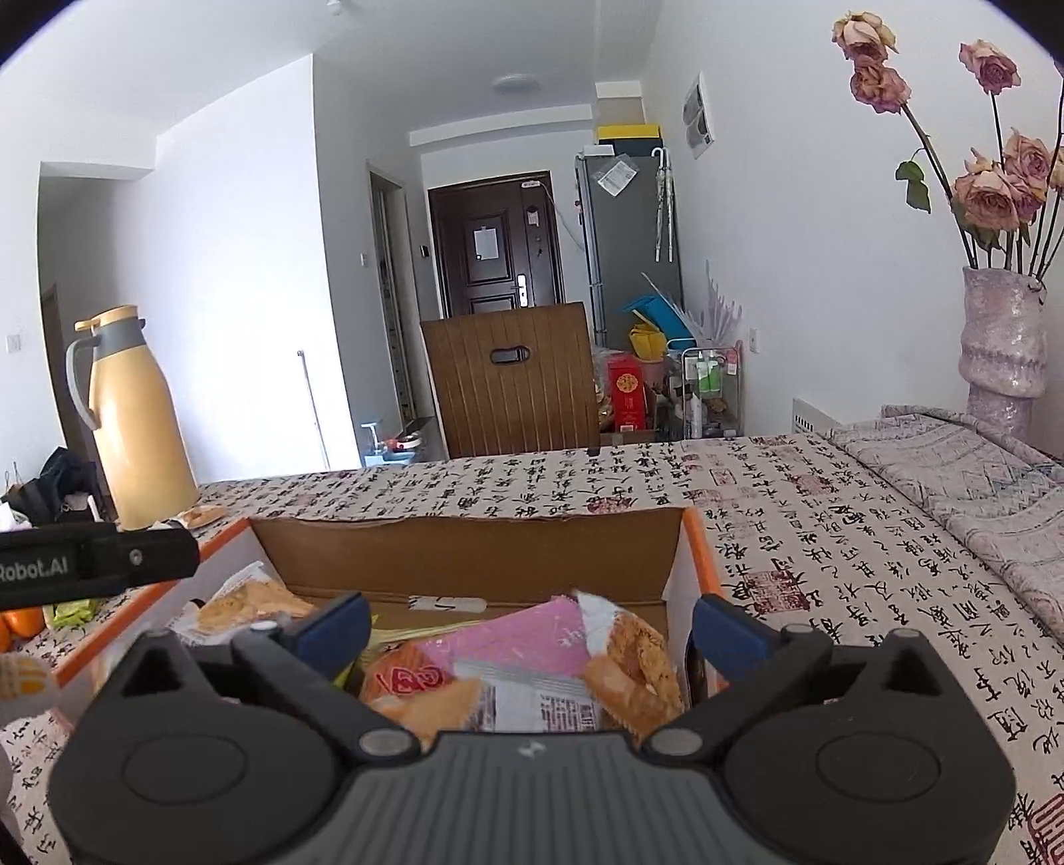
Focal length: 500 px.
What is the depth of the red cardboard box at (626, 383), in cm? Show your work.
True span ≈ 29.6 cm
Endpoints: (623, 354), (631, 430)
Span in the image = √((631 − 623)² + (430 − 354)²) = 76 px
Distance from the camera = focal length × true span ÷ span in the image = 500 × 29.6 ÷ 76 = 194.7 cm
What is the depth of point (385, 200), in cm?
339.9
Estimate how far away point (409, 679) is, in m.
0.223
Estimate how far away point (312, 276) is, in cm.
237.8
